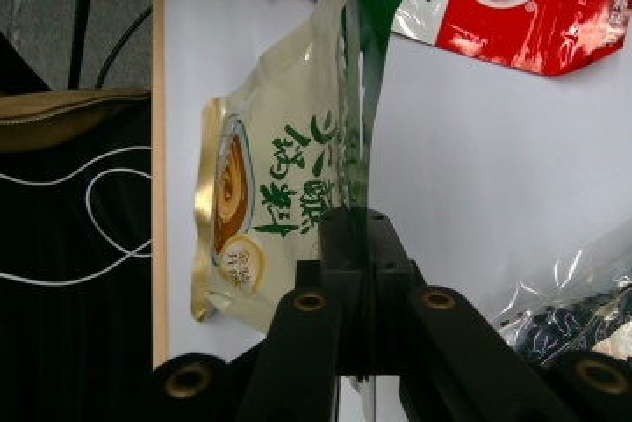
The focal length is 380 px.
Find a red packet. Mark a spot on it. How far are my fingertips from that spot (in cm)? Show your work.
Where the fingertips would meet: pixel (349, 233), depth ≈ 11.2 cm
Red packet: pixel (543, 37), depth ≈ 22.4 cm
Ahead = object depth - fingertip depth = 22.4 - 11.2 = 11.2 cm
Right of the fingertips ≈ 12.4 cm
Down from the fingertips ≈ -10.9 cm
Distance = √(ahead² + right² + down²) = √(11.2² + 12.4² + (-10.9)²) = 20.0 cm
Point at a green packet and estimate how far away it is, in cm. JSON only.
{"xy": [255, 243], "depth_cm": 17.8}
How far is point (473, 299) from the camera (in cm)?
20.2
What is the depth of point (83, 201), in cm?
30.0
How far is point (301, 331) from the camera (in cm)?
6.2
